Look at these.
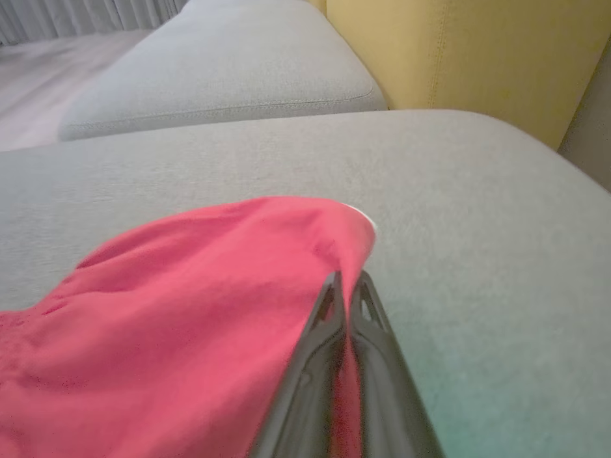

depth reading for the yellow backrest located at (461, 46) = 45.7 centimeters.
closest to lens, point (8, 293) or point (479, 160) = Point (8, 293).
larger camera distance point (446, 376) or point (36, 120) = Point (36, 120).
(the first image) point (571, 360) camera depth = 13.7 centimeters.
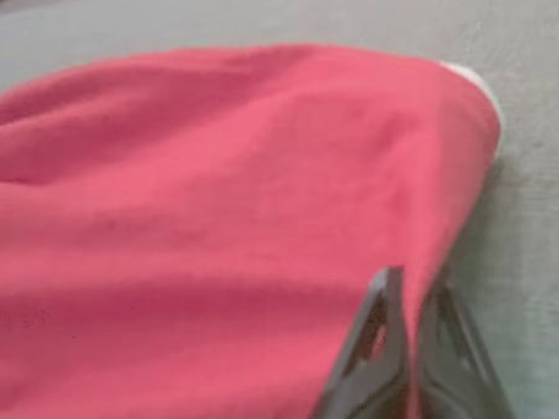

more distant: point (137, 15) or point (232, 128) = Point (137, 15).
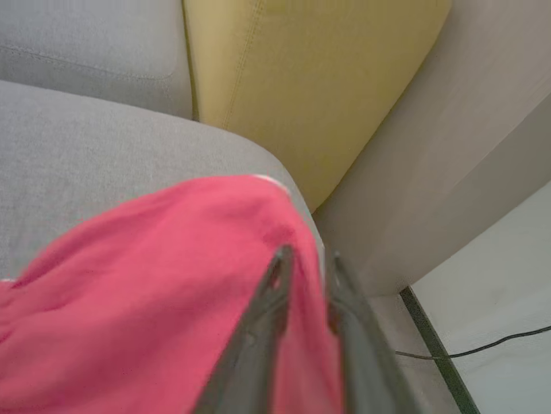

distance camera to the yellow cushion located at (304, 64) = 41.3 centimeters.
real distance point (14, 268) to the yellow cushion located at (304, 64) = 38.9 centimeters.
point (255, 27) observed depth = 39.4 centimeters.
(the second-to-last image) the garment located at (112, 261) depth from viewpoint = 12.5 centimeters.
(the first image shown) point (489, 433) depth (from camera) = 11.8 centimeters.
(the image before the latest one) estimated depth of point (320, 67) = 14.2 centimeters.
